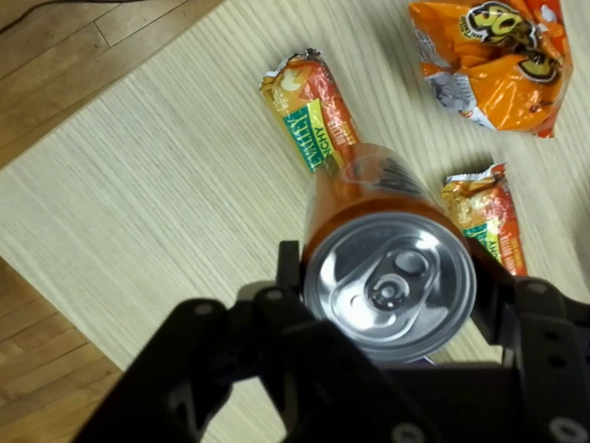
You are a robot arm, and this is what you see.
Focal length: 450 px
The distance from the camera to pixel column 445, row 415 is 8.5 centimetres.
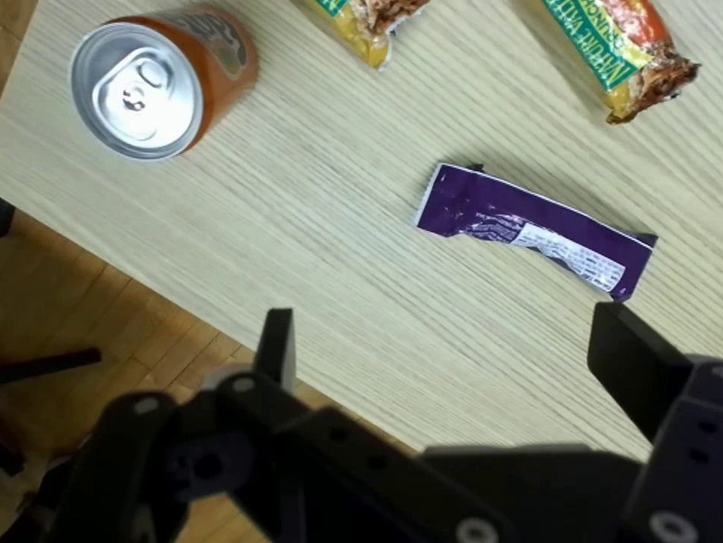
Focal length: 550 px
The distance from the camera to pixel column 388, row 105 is 31.5 centimetres.
